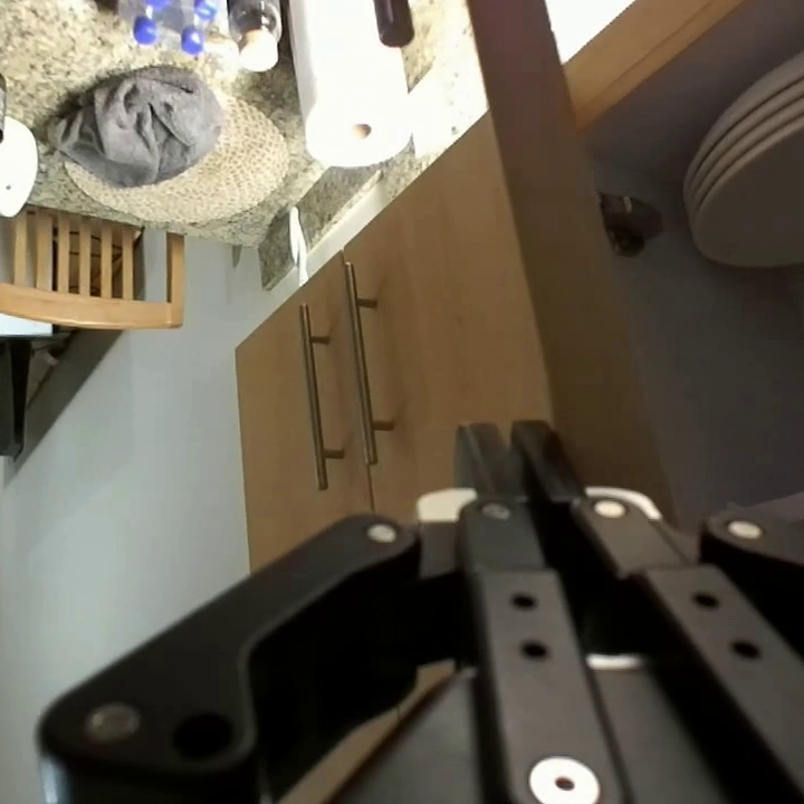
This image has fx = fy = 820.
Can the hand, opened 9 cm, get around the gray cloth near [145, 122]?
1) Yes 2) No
2) No
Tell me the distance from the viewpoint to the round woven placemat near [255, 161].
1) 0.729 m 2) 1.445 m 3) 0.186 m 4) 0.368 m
2) 1.445 m
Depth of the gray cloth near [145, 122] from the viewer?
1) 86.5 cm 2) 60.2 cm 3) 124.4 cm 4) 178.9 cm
3) 124.4 cm
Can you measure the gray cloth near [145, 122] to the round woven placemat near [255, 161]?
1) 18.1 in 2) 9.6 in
2) 9.6 in
